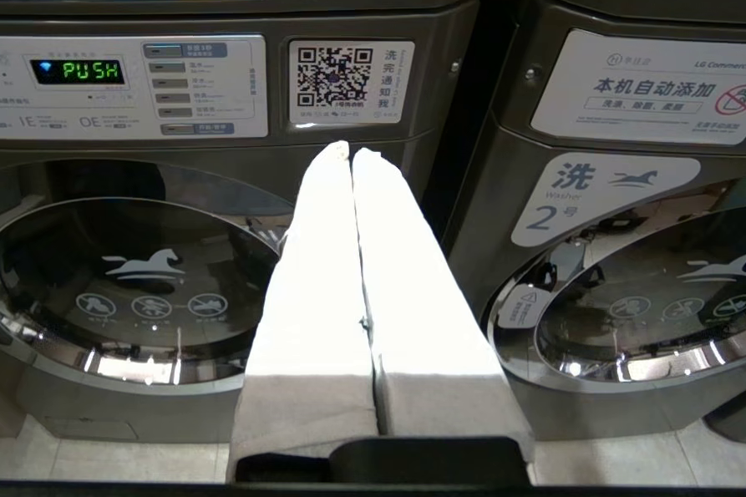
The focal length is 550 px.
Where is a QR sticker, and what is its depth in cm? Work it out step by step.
Position in the image: (350, 80)
Edges: (289, 84), (407, 84)
Apparent size = 407 - 289 = 118 px
Real size ≈ 10.2 cm
Distance from the camera = focal length × real size / apparent size = 550 × 10.2 / 118 = 47.5 cm
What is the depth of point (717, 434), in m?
1.191
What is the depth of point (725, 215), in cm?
61.4
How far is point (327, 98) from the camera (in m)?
0.479
